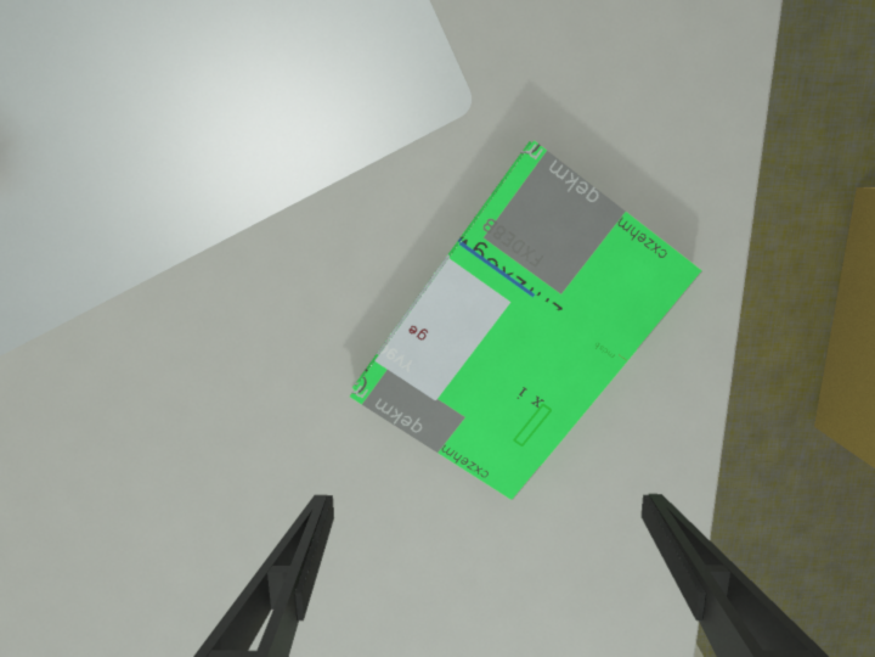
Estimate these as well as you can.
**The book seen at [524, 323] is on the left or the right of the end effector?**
That's right.

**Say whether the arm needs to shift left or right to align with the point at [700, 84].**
I'd say right.

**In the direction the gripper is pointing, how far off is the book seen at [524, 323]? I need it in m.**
The book seen at [524, 323]: 0.192m.

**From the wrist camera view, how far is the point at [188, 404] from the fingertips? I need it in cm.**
About 26.2cm straight-line.

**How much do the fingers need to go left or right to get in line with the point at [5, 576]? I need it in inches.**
Roughly 11.4in left for the point at [5, 576].

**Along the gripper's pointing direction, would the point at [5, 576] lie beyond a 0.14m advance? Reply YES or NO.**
YES

